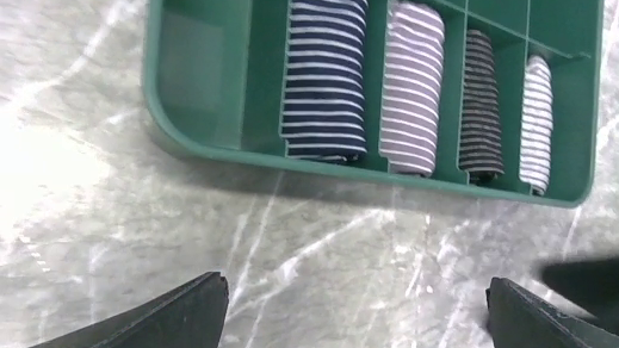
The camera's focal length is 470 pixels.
the green tray at (192, 49) left or right of hand: left
the green tray at (192, 49) forward distance from tips along the approach axis (cm): 17.1
